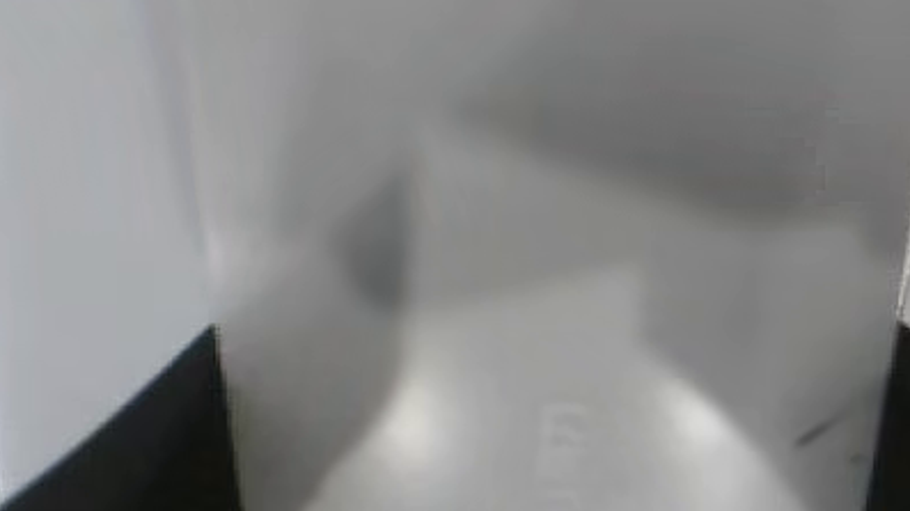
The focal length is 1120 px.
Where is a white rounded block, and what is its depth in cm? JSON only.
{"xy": [558, 216], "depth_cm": 9.5}
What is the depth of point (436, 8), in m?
0.089
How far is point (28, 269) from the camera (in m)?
0.168
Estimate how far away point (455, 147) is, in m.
0.093
